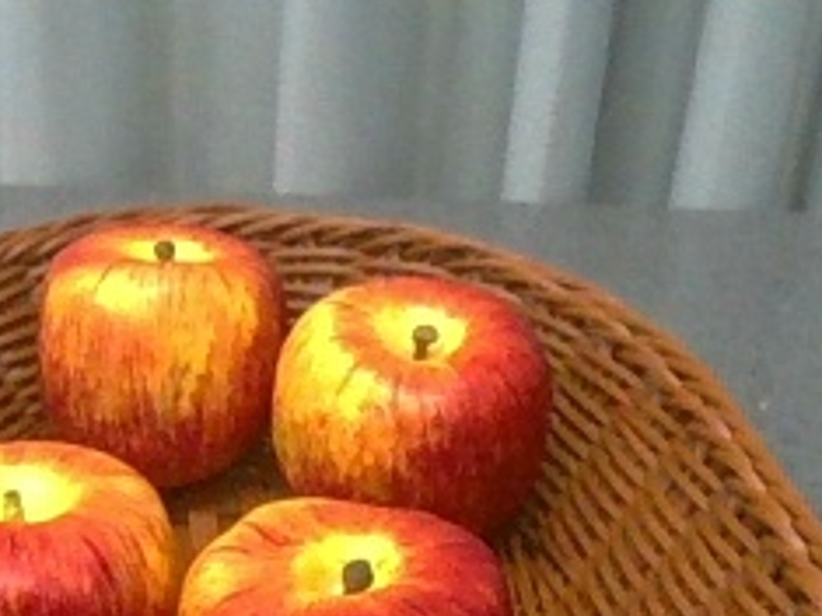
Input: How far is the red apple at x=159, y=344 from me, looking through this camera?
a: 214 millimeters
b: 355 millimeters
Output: b
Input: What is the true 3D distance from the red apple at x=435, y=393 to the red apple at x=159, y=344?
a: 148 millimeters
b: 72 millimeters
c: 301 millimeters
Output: b
